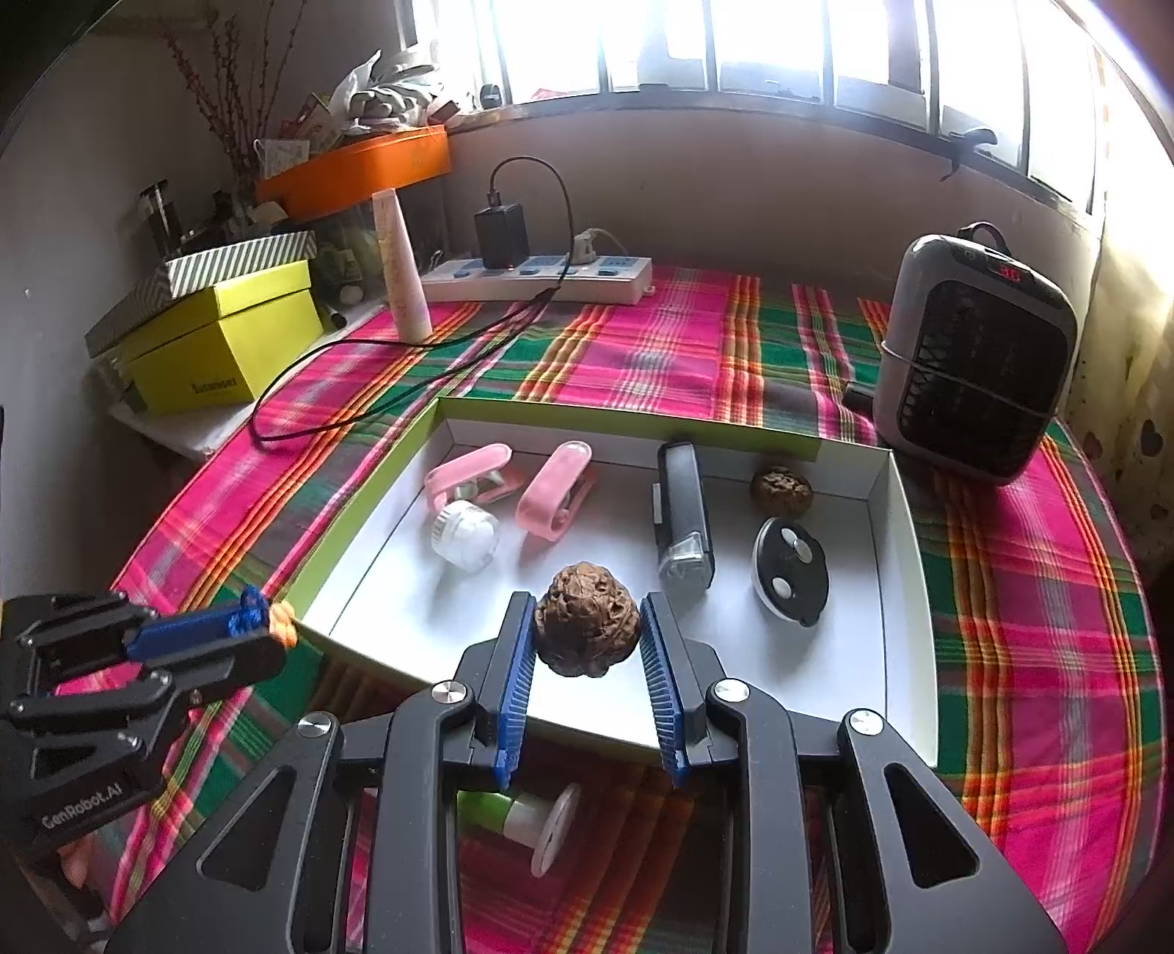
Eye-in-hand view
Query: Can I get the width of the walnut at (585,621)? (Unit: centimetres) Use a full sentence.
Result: The walnut at (585,621) is approximately 2.6 cm in width.
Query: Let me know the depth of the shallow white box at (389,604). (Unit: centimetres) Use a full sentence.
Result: Looking through the camera, the shallow white box at (389,604) is about 18.9 cm away.
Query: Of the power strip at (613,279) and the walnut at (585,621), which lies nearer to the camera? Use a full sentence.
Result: Looking at the power strip at (613,279) and the walnut at (585,621), what sits nearer the lens is the walnut.
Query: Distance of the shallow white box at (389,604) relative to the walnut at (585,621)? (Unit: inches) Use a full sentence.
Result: Going straight from the walnut at (585,621) to the shallow white box at (389,604) covers 4.9 in.
